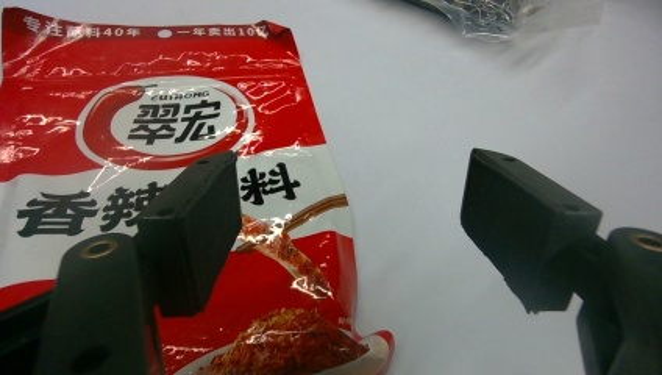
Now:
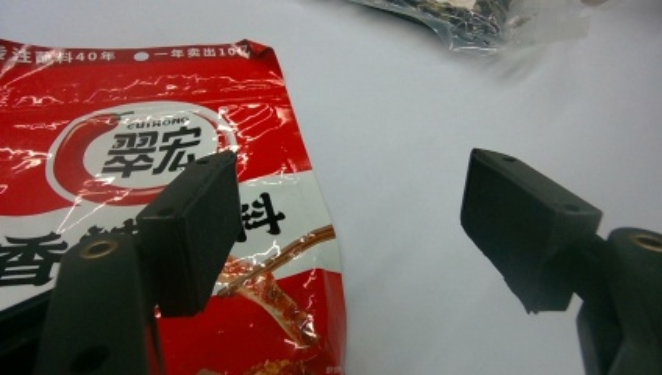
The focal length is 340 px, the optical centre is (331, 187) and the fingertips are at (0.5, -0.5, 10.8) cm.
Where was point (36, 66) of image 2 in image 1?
[67, 39]
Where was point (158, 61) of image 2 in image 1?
[180, 39]
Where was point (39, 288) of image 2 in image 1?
[73, 238]
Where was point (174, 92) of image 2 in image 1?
[195, 68]
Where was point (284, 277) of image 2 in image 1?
[300, 237]
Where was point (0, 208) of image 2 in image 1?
[34, 167]
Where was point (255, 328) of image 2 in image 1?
[271, 279]
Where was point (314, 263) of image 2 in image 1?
[328, 226]
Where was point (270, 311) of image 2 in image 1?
[286, 266]
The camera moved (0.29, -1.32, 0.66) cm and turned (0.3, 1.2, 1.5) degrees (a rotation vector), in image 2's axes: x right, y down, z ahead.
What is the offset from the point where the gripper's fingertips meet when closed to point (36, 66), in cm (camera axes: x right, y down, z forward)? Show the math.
Same point in image 1: (67, 39)
Lens distortion: small
Corrected for the turn = (67, 39) rotated by (-0.3, -1.2, -1.5) degrees = (52, 46)
Shift in y = 46 - 66 = -20 px
Pixels from centre = 46 - 187 = -141 px
Depth = (focal length * move down - pixels from centre * move ahead) / shift = (340 * (-1.32) - (-141) * 0.66) / (-20) = (-448.8 - (-93.06)) / (-20) = -355.74 / (-20) = 17.8 cm
Right of the camera ≈ -15.6 cm
Down from the camera ≈ -6.4 cm
Offset = (right, down, depth) - fingertips = (-15.6, -6.4, 17.8) - (0.5, -0.5, 10.8) = (-16.1, -5.9, 7.0) cm
Is that point where the fingertips would close? no
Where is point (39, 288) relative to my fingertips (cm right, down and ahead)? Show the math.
Same point in image 1: (73, 238)
Lens distortion: small
Corrected for the turn = (73, 238) rotated by (-0.3, -1.2, -1.5) degrees = (63, 248)
Shift in y = 248 - 288 = -40 px
Pixels from centre = 248 - 187 = 61 px
Depth = (focal length * move down - pixels from centre * move ahead) / shift = (340 * (-1.32) - 61 * 0.66) / (-40) = (-448.8 - 40.26) / (-40) = -489.06 / (-40) = 12.2 cm
Right of the camera = (x - centre x) * depth / focal length = (39 - 331) * 12.2 / 340 = -10.5 cm
Down from the camera = (y - centre y) * depth / focal length = (288 - 187) * 12.2 / 340 = 3.6 cm
Offset = (right, down, depth) - fingertips = (-10.5, 3.6, 12.2) - (0.5, -0.5, 10.8) = (-11.0, 4.1, 1.4) cm
Is that point where the fingertips would close? no
